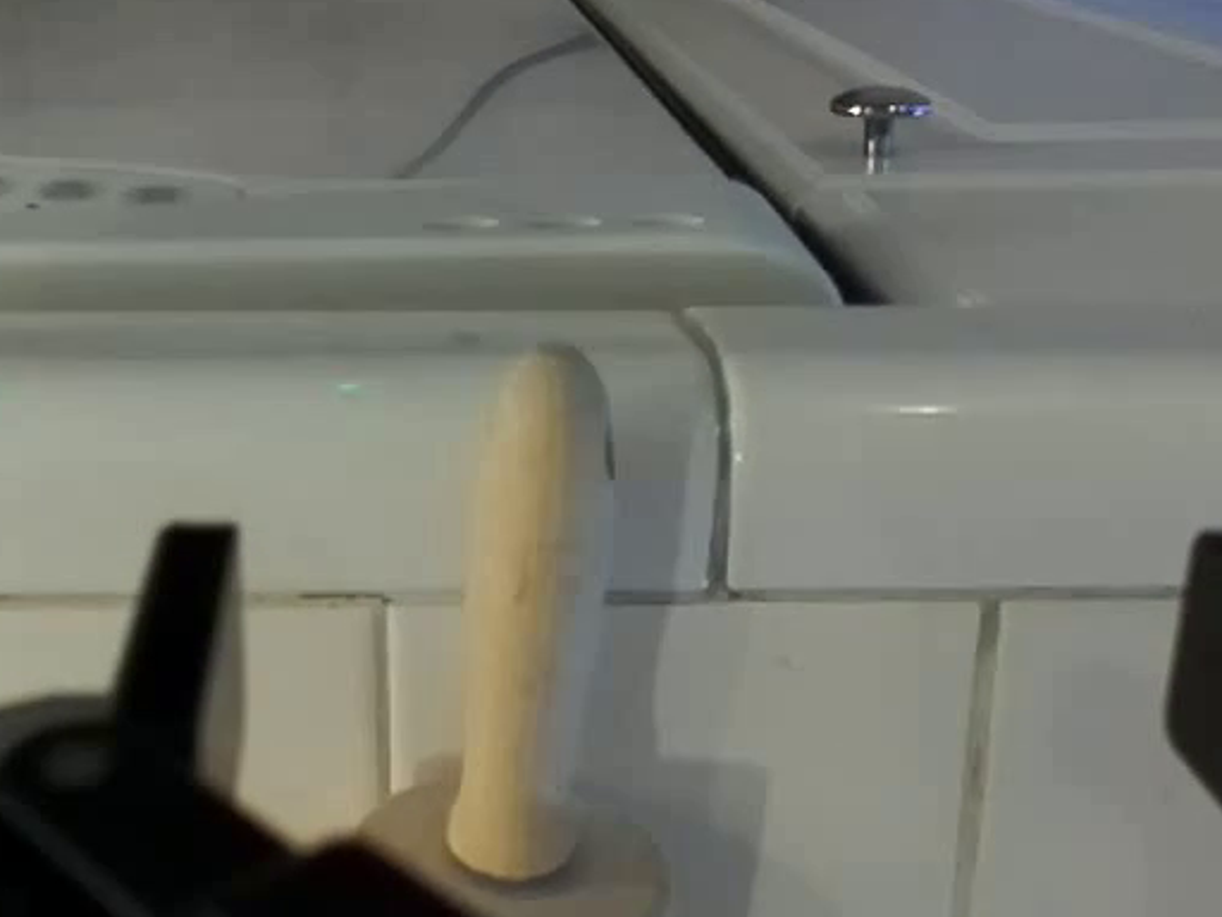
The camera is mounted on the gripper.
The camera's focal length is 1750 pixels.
Along the viewing direction, how far away is the rolling pin? (in inches)

11.6in.

How far should the jaws open to grab the handle located at (x=538, y=495)? (in inches)

0.9in.

longest dimension the handle located at (x=538, y=495)
(in inches)

3.6in.

